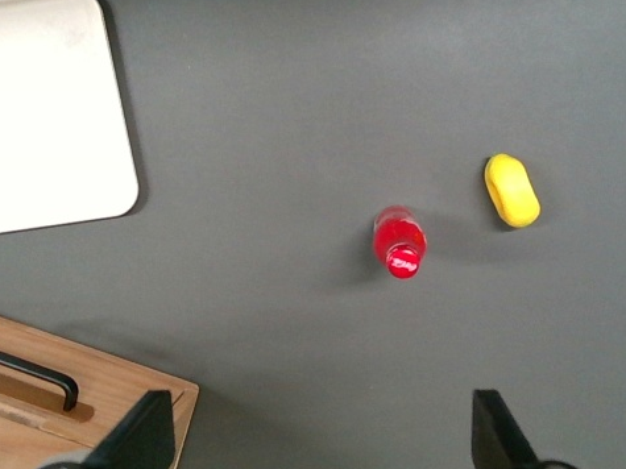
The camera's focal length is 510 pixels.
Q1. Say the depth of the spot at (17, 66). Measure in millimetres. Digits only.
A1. 636

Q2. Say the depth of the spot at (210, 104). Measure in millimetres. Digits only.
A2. 621

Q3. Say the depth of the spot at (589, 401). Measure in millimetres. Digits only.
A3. 641

